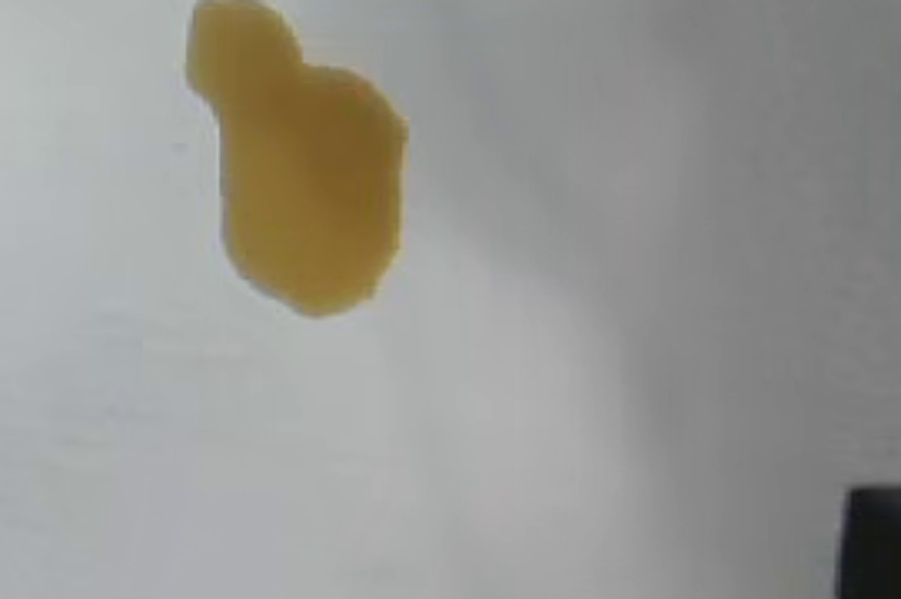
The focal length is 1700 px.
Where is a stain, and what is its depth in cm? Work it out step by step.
Pixel: (314, 141)
Opposite edges: (275, 13), (345, 311)
Apparent size = √((345 - 275)² + (311 - 13)²) = 306 px
Actual size ≈ 6.8 cm
Depth = focal length × actual size / apparent size = 1700 × 6.8 / 306 = 37.8 cm
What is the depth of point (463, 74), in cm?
34.5
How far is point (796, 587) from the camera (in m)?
0.306
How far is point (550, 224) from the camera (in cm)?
33.4
